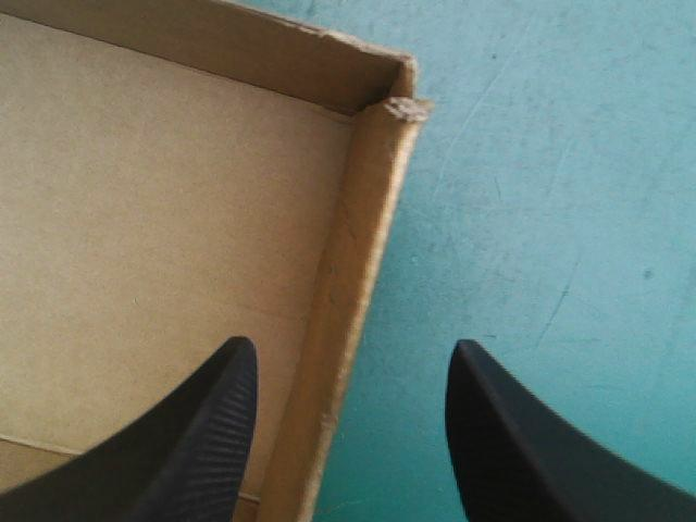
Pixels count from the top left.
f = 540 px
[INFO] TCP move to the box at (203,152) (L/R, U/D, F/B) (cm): left by 6.1, up by 2.7 and forward by 11.7
